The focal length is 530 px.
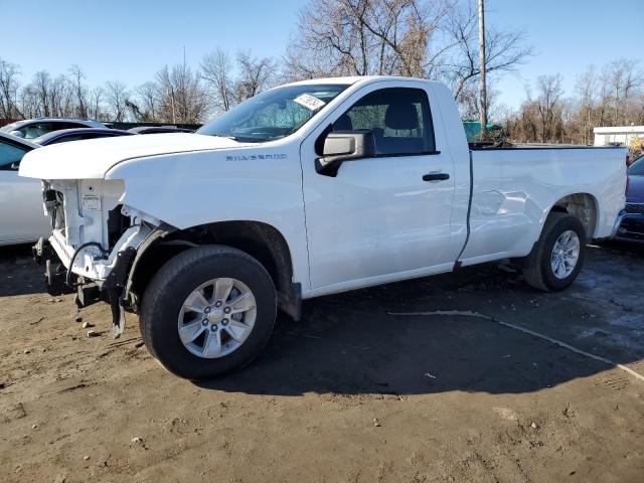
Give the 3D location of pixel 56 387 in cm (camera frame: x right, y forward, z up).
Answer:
(-170, 340, -94)

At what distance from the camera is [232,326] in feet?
11.5

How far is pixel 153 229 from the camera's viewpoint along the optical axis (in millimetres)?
3213

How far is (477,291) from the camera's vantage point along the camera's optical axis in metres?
5.57

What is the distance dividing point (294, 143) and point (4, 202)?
422 cm

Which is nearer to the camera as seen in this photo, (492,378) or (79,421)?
(79,421)

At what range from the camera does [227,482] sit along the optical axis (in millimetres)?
2541

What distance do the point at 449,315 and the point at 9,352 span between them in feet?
11.7

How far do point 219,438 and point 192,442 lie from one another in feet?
0.47

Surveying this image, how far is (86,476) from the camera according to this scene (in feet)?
8.36

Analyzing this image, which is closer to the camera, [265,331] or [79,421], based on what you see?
[79,421]

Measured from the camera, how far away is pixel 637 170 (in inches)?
348

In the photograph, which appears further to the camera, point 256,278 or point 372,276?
point 372,276

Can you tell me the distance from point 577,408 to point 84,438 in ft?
9.51

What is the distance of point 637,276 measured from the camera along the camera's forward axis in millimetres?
6426

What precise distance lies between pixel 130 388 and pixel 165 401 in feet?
1.02

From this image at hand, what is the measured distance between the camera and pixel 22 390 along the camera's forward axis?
336 centimetres

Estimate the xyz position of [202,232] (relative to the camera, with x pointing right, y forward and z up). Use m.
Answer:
(-0.81, 3.61, 0.06)

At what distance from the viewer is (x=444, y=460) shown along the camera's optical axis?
2.75 meters

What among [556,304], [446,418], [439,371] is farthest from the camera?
[556,304]

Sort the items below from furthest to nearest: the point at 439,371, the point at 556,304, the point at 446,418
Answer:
1. the point at 556,304
2. the point at 439,371
3. the point at 446,418

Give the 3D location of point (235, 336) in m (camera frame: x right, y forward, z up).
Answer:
(-0.57, 3.50, -0.63)

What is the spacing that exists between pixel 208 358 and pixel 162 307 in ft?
1.60
